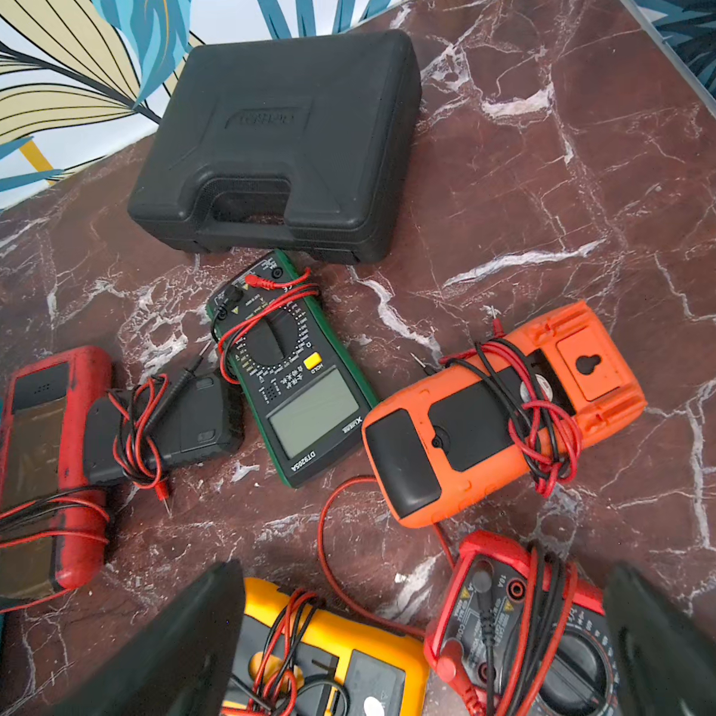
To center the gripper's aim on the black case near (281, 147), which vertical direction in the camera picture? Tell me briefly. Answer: Shift up.
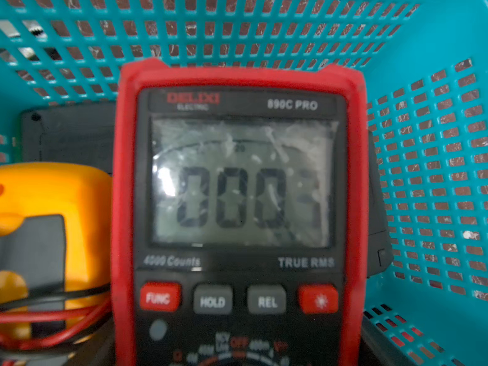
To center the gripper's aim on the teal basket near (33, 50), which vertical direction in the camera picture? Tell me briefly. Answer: Shift up.
